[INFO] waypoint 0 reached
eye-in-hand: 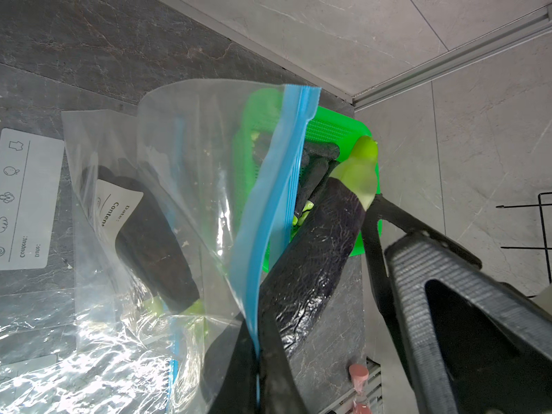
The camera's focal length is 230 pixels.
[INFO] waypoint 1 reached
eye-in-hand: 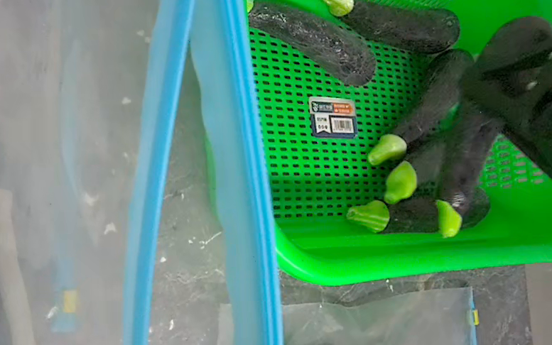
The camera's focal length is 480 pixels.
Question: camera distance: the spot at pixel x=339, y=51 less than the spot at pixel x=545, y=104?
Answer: No.

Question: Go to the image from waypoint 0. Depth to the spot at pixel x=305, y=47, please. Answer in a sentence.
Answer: The z-distance from the camera to the spot at pixel x=305, y=47 is 52.1 cm.

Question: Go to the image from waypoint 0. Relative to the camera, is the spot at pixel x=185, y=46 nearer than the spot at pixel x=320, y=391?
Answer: Yes.

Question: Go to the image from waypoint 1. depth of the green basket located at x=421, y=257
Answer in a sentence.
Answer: The distance from the camera to the green basket located at x=421, y=257 comes out to 36.2 cm.

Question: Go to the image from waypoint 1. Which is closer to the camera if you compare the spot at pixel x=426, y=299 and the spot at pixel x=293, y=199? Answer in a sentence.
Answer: Depth-wise, of the spot at pixel x=426, y=299 and the spot at pixel x=293, y=199, the nearer is the spot at pixel x=293, y=199.

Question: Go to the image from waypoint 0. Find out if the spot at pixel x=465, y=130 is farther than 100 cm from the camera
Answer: No.

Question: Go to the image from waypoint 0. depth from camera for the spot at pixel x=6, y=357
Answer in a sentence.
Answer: The camera is separated from the spot at pixel x=6, y=357 by 22.2 cm.

